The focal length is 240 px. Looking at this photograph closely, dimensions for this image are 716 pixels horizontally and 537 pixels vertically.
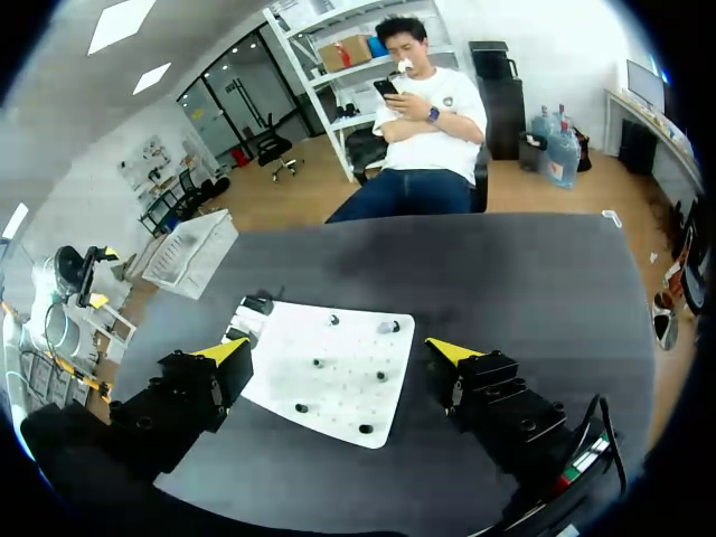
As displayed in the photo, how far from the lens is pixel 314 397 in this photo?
0.789 ft

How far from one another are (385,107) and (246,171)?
3.79 metres

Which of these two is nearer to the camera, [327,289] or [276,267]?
[327,289]

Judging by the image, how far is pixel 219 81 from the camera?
2900 mm

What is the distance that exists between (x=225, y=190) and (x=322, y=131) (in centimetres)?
198.1

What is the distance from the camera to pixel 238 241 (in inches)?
22.55

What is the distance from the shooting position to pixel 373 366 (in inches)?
9.60

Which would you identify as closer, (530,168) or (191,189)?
(530,168)

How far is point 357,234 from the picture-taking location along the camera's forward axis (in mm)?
412

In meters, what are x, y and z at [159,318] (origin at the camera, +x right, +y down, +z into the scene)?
(-0.522, 0.162, 0.502)

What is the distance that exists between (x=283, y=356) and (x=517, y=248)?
355 millimetres

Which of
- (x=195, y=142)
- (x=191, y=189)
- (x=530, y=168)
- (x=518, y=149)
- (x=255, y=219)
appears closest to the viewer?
(x=530, y=168)

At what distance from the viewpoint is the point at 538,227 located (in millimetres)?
269

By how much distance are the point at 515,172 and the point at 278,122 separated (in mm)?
3754

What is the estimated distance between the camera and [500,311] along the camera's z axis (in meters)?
0.23

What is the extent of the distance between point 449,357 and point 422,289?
0.21 meters

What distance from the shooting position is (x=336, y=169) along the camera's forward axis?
2.44m

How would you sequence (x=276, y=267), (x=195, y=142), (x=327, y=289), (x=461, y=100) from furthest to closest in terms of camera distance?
(x=195, y=142) → (x=461, y=100) → (x=276, y=267) → (x=327, y=289)

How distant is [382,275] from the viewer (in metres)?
0.33

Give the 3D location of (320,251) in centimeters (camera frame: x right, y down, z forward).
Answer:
(-4.3, -1.7, 41.9)

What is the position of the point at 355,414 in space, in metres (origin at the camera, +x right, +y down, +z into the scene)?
(0.011, 0.163, 0.213)

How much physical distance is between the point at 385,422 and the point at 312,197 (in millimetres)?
2162

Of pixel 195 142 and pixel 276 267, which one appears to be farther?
pixel 195 142
